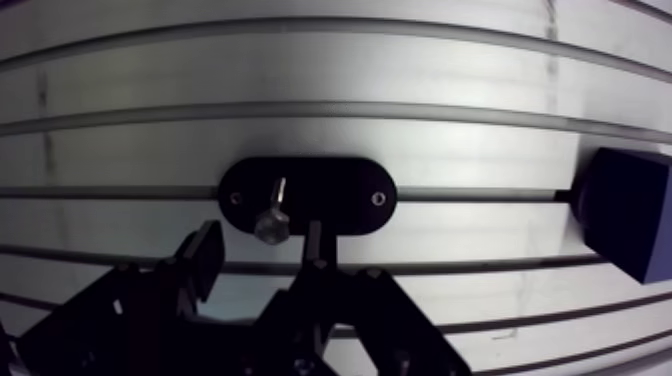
> How far off is the spot at pixel [654, 267] from whoever took this picture?
A. 169mm
B. 97mm
A
> depth from camera for the spot at pixel [166, 218]
A. 115mm
B. 467mm
C. 57mm
D. 231mm
D
> How far from the spot at pixel [95, 217] is the spot at pixel [129, 201]?
A. 19mm
B. 33mm
B
